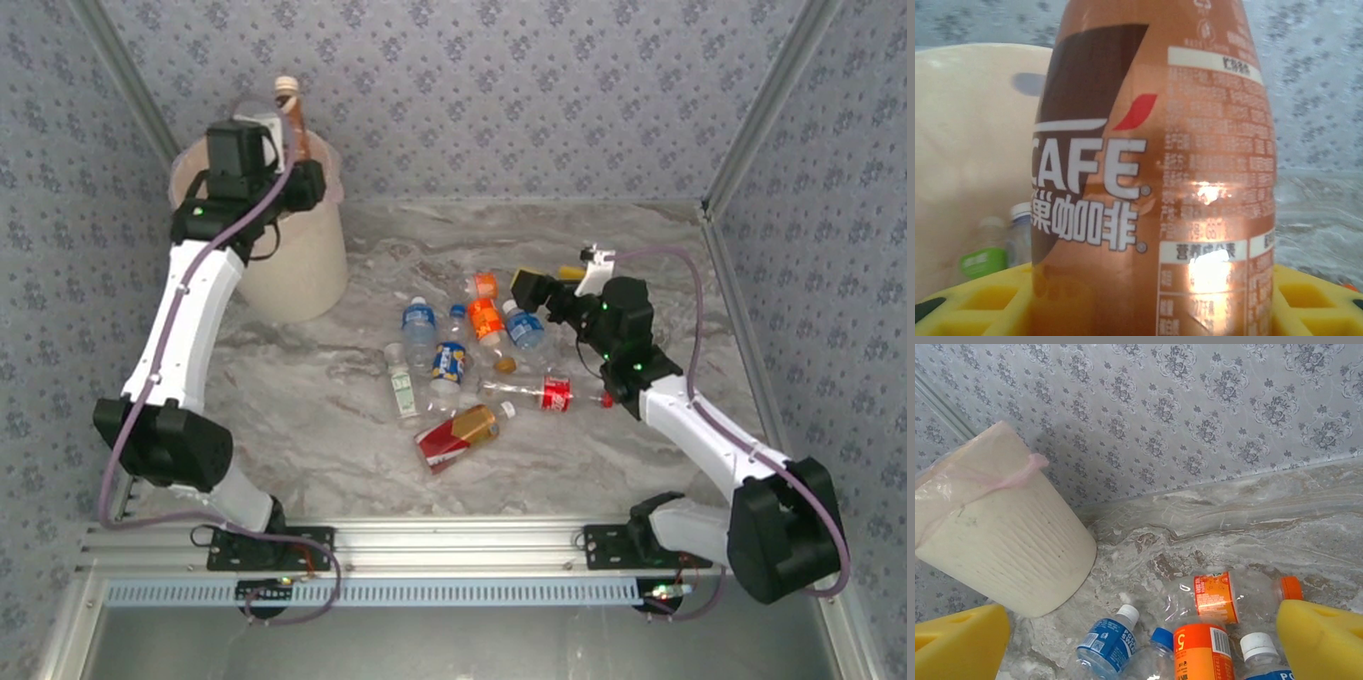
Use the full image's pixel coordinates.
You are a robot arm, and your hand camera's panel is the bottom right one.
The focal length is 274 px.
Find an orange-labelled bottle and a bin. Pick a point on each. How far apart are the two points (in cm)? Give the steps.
Orange-labelled bottle: pixel (1202, 652), depth ~ 26.0 cm
Bin: pixel (1007, 541), depth ~ 41.5 cm
Offset across the image ~ 27.8 cm
Depth offset = 41.5 - 26.0 = 15.5 cm
Total distance = sqrt(offset across the image**2 + depth offset**2) = sqrt(27.8**2 + 15.5**2) = 31.8 cm
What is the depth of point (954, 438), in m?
0.719
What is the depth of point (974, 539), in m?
0.390
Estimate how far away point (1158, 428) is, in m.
0.527
